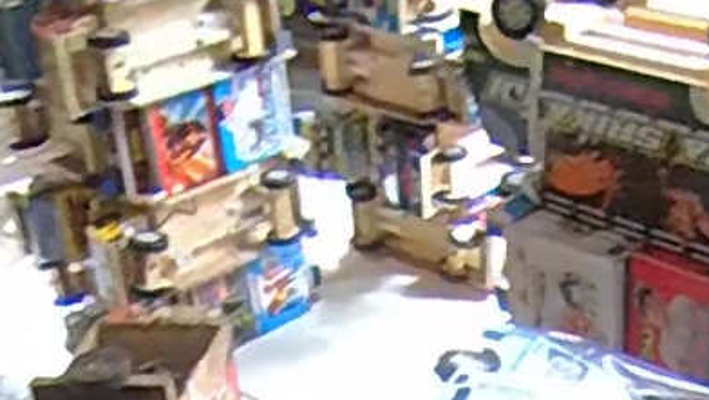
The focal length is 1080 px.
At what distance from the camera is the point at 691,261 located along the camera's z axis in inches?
39.73

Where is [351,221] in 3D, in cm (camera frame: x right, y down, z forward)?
(-0.4, 3.6, 181.5)

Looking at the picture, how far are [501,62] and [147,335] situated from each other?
0.508m

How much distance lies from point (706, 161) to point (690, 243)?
3.56 inches

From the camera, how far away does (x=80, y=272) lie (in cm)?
163.2

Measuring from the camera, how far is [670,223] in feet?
3.344

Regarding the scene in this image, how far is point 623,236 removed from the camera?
1055mm

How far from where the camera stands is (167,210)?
1.384 meters

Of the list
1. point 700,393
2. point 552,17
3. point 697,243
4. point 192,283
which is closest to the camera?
point 700,393

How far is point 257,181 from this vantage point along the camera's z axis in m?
1.452

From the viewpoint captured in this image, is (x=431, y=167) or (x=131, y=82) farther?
(x=431, y=167)

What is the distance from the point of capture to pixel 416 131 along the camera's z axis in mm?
1538

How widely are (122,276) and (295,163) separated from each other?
271 mm

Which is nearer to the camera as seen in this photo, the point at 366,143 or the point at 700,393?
the point at 700,393

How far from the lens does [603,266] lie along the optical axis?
3.475 feet

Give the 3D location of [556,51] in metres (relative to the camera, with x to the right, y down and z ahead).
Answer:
(0.203, -0.150, 1.074)

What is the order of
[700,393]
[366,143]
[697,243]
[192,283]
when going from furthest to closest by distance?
[366,143] > [192,283] > [697,243] > [700,393]

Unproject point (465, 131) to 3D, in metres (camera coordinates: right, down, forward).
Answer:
(0.155, -0.096, 1.500)

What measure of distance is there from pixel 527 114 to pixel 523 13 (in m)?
0.105

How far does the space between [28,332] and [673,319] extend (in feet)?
3.256

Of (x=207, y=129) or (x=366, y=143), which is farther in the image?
(x=366, y=143)

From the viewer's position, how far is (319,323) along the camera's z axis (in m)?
1.570

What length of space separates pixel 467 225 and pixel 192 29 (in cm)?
49.1
